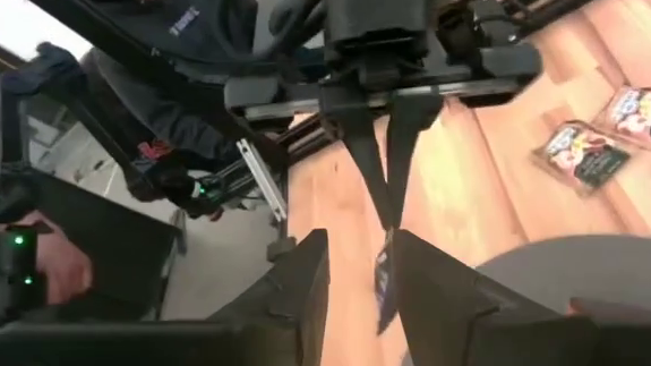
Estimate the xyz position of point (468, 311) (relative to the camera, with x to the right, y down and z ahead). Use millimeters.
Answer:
(24, 22, 62)

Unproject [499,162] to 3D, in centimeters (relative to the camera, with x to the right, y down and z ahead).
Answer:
(20.6, -2.4, 43.0)

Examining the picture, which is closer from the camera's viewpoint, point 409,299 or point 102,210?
point 409,299

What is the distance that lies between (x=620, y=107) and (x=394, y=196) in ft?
1.017

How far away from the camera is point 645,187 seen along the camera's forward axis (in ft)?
1.083

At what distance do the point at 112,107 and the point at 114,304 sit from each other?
1.719 meters

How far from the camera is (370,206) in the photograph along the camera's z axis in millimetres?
521

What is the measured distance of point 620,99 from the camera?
1.201 ft

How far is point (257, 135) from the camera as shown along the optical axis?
2.060 ft

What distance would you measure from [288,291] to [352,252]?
0.447m

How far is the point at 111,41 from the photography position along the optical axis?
0.468 metres

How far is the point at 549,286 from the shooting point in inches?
13.35

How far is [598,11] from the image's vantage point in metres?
0.442

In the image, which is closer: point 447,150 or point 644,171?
point 644,171

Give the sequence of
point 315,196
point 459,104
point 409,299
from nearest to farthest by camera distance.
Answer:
point 409,299
point 459,104
point 315,196

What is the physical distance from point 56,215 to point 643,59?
2.285 m

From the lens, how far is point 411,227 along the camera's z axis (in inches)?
18.31

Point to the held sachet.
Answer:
(383, 281)
